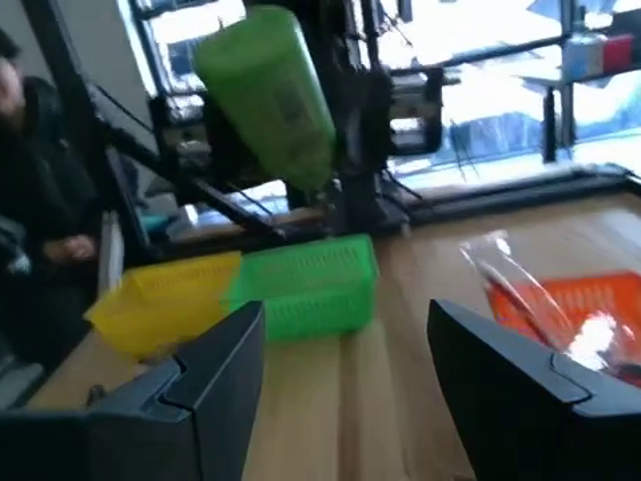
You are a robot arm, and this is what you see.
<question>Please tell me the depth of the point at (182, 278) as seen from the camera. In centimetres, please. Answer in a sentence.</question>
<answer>The point at (182, 278) has a depth from the camera of 53.6 cm.</answer>
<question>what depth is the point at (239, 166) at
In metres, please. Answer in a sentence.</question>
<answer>From where the picture was taken, the point at (239, 166) is about 0.256 m away.</answer>
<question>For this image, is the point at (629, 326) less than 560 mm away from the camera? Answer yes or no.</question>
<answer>yes</answer>
